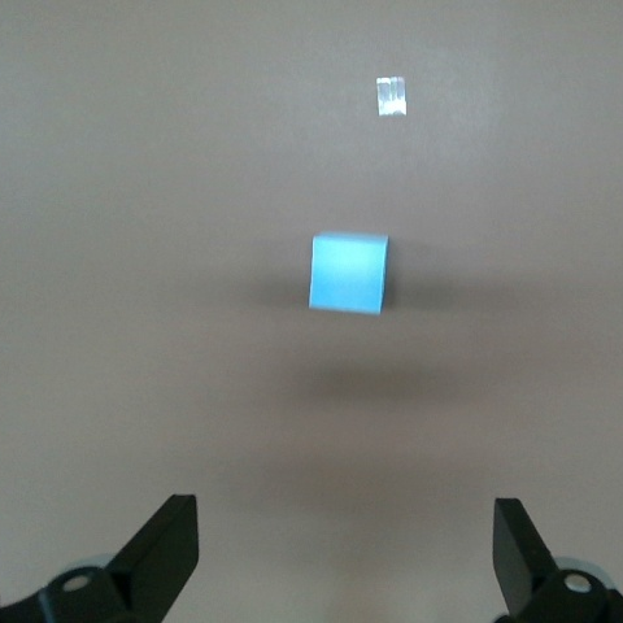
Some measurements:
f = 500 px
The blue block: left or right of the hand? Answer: Left.
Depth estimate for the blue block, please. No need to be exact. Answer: Approximately 428mm.
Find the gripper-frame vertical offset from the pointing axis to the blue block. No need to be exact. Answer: Up: 87mm.
